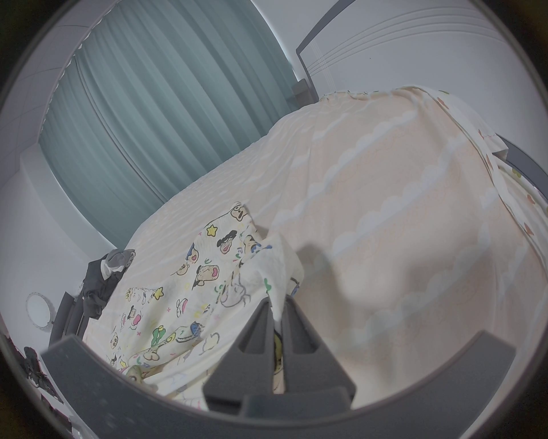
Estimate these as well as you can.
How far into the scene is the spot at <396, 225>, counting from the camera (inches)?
Maybe 4.0in.
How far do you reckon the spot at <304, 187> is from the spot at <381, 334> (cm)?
~18.0cm
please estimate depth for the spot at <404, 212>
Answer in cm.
Looks like 10.1cm.
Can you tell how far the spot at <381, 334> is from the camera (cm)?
It's about 7.1cm away.
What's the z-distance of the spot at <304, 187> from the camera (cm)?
It's about 19.8cm away.
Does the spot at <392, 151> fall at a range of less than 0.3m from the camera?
Yep.
